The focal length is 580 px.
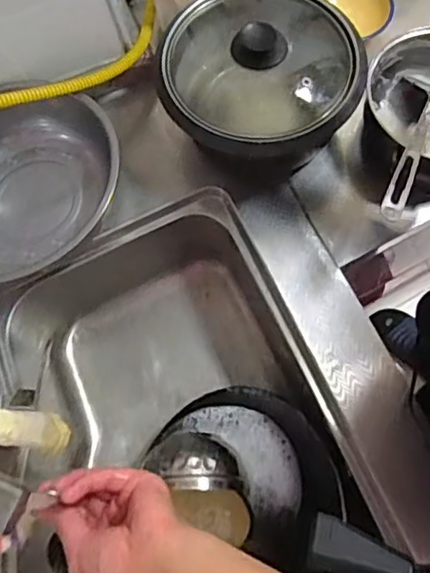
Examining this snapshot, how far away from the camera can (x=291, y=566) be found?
2.746 feet

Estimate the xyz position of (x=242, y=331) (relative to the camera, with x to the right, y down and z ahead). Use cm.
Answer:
(4.9, 5.5, 96.4)

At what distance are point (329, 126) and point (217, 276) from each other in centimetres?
37.3

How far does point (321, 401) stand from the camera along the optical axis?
772mm

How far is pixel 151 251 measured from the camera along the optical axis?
924mm

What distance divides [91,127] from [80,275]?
0.221m

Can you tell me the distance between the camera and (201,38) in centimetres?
78.6

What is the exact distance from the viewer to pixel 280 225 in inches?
32.03

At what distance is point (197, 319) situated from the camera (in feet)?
3.226

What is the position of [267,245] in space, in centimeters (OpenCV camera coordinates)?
(7.4, -6.3, 80.0)

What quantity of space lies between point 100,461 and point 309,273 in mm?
406

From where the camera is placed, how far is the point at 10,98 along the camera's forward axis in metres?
0.726

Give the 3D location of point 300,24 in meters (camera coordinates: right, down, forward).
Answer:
(0.125, -0.385, 0.775)

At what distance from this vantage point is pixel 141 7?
3.037ft

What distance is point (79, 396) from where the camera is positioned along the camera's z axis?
3.155ft
